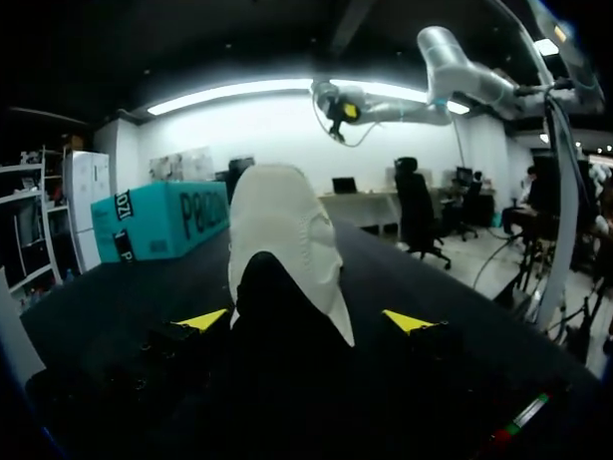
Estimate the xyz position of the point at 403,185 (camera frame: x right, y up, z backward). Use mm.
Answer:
(919, 429, -1826)

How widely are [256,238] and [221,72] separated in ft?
11.950

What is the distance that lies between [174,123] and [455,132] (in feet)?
18.333

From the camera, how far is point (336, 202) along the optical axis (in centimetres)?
338.0

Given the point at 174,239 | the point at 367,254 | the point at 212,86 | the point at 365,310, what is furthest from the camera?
the point at 212,86

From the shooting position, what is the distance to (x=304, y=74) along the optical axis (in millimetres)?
2438

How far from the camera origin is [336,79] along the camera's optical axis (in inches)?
101.44

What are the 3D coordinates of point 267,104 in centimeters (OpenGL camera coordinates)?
(-62.9, 203.9, -294.4)

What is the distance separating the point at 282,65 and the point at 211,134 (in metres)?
1.585

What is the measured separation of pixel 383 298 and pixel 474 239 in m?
3.426

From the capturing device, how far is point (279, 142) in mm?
3049

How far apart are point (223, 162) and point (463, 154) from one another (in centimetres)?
485.1

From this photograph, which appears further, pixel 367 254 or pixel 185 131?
pixel 185 131

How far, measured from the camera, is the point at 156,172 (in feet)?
9.327

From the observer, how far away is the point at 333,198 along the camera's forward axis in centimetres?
274.8

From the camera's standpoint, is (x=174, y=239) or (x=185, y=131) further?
(x=185, y=131)

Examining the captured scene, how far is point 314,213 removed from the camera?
117 mm

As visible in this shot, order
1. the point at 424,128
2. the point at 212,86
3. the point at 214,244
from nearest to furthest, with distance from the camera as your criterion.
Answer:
1. the point at 214,244
2. the point at 212,86
3. the point at 424,128

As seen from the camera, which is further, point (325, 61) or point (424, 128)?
point (424, 128)

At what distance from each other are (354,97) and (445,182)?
3967mm

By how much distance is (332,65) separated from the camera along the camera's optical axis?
8.617 ft

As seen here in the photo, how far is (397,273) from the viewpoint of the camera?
0.236m

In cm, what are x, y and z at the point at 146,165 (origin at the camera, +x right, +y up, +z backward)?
(-283.5, 115.8, -280.0)
